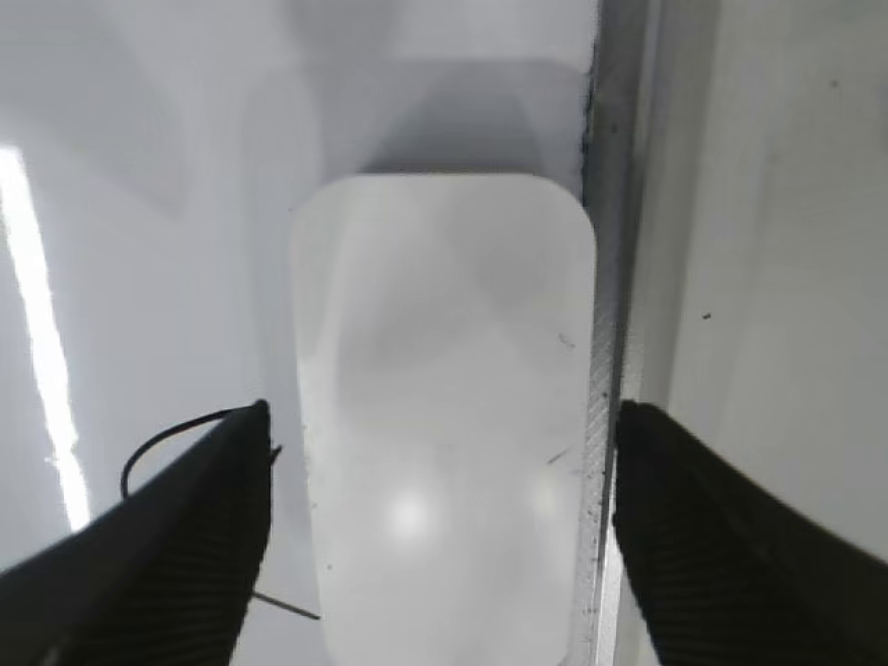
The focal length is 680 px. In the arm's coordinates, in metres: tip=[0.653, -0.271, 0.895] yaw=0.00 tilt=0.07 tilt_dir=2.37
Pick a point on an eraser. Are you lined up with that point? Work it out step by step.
Eraser: pixel (444, 459)
Going straight down, the gripper lands at: (443, 385)
Error right in the picture ≈ 0.000 m
Error up in the picture ≈ -0.019 m
Picture right, in the arm's axes = (cos(yaw), sin(yaw)) = (cos(0.00), sin(0.00)) = (1.000, 0.000)
Picture up, in the arm's axes = (-sin(yaw), cos(yaw)) = (0.000, 1.000)
Move = error right × picture right + error up × picture up = 0.000 × (1.000, 0.000) + (-0.019) × (0.000, 1.000) = (0.000, -0.019) m
New position = tip + move = (0.653, -0.271) + (0.000, -0.019) = (0.653, -0.290) m
Distance to move = √(0.000² + (-0.019)²) = 0.019 m
Lined up (within 0.02 m)? 0.019 < 0.02, so yes
